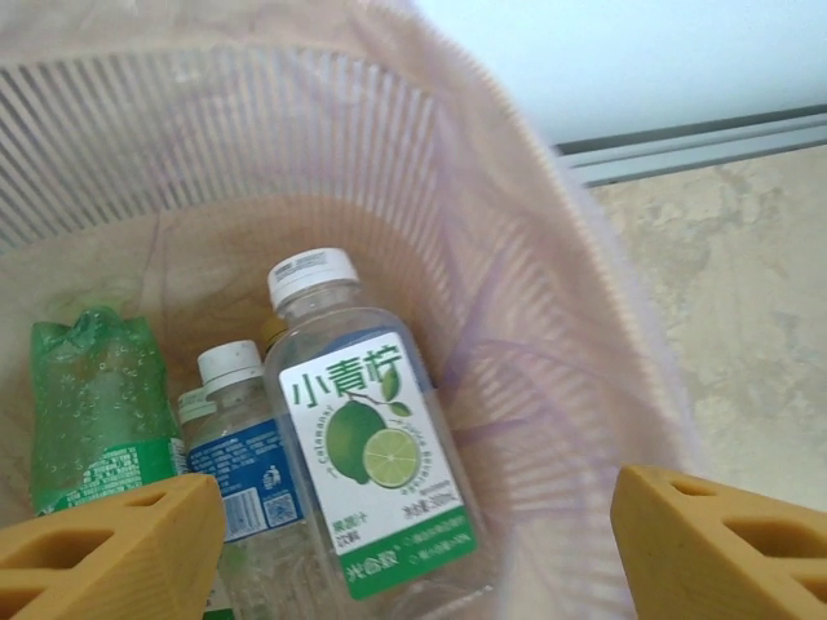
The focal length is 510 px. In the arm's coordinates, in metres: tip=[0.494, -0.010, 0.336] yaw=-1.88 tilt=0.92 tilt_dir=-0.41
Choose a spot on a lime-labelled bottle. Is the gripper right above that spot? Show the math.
Lime-labelled bottle: at (368, 452)
Where the gripper would land: (372, 523)
Gap right in the image ~ -0.003 m
Gap up in the image ~ 0.025 m
Image right, in the arm's axes = (cos(yaw), sin(yaw)) = (cos(-1.88), sin(-1.88)) = (-0.304, -0.953)
Image up, in the arm's axes = (-sin(yaw), cos(yaw)) = (0.953, -0.304)
Move = gap right * image right + gap up * image up = -0.003 * (-0.304, -0.953) + 0.025 * (0.953, -0.304) = (0.025, -0.005) m
New position = tip + move = (0.494, -0.010) + (0.025, -0.005) = (0.519, -0.015) m
Distance to move = sqrt(0.025**2 + (-0.005)**2) = 0.025 m
Lined up (within 0.02 m)? 0.025 >= 0.02, so no
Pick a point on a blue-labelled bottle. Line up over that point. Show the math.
Blue-labelled bottle: at (239, 452)
Where the gripper would land: (372, 523)
Gap right in the image ~ -0.059 m
Gap up in the image ~ 0.030 m
Image right, in the arm's axes = (cos(yaw), sin(yaw)) = (cos(-1.88), sin(-1.88)) = (-0.304, -0.953)
Image up, in the arm's axes = (-sin(yaw), cos(yaw)) = (0.953, -0.304)
Move = gap right * image right + gap up * image up = -0.059 * (-0.304, -0.953) + 0.030 * (0.953, -0.304) = (0.047, 0.047) m
New position = tip + move = (0.494, -0.010) + (0.047, 0.047) = (0.541, 0.037) m
Distance to move = sqrt(0.047**2 + 0.047**2) = 0.066 m
Lined up before the move (within 0.02 m)? 0.066 >= 0.02, so no
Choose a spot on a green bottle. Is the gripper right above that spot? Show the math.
Green bottle: at (91, 413)
Where the gripper would land: (372, 523)
Gap right in the image ~ -0.119 m
Gap up in the image ~ 0.042 m
Image right, in the arm's axes = (cos(yaw), sin(yaw)) = (cos(-1.88), sin(-1.88)) = (-0.304, -0.953)
Image up, in the arm's axes = (-sin(yaw), cos(yaw)) = (0.953, -0.304)
Move = gap right * image right + gap up * image up = -0.119 * (-0.304, -0.953) + 0.042 * (0.953, -0.304) = (0.076, 0.101) m
New position = tip + move = (0.494, -0.010) + (0.076, 0.101) = (0.570, 0.091) m
Distance to move = sqrt(0.076**2 + 0.101**2) = 0.126 m
Lined up (within 0.02 m)? 0.126 >= 0.02, so no
